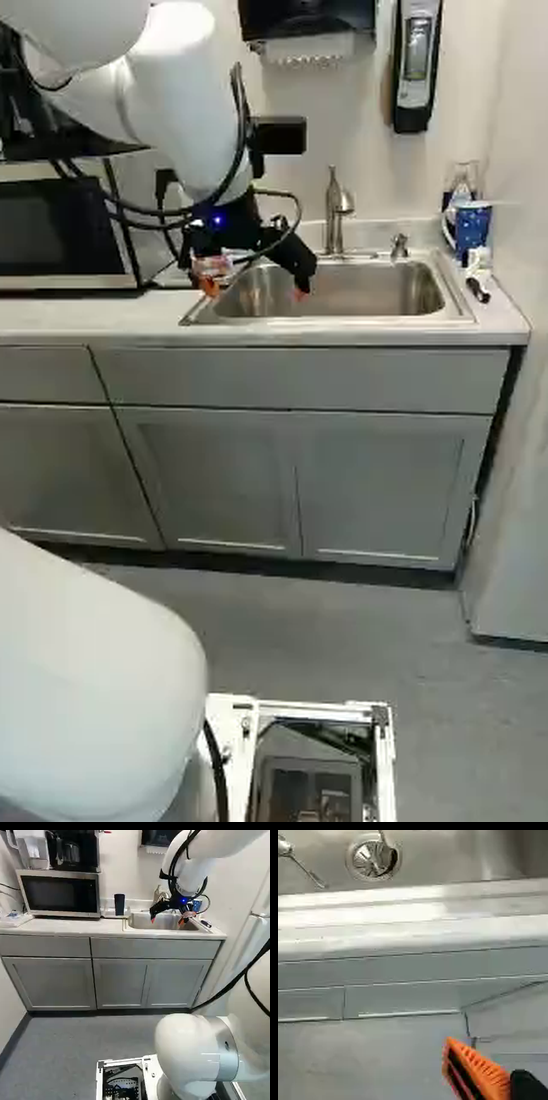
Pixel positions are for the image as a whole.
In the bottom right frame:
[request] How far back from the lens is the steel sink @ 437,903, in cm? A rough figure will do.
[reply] I'd say 35 cm.
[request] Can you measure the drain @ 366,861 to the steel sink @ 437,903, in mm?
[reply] Close to 308 mm.
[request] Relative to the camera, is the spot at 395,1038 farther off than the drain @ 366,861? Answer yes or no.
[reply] Yes.
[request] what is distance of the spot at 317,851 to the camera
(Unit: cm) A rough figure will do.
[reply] Close to 57 cm.
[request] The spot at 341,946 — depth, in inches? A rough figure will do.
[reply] The depth is 13 in.
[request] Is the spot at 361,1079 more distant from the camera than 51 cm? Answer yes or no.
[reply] Yes.
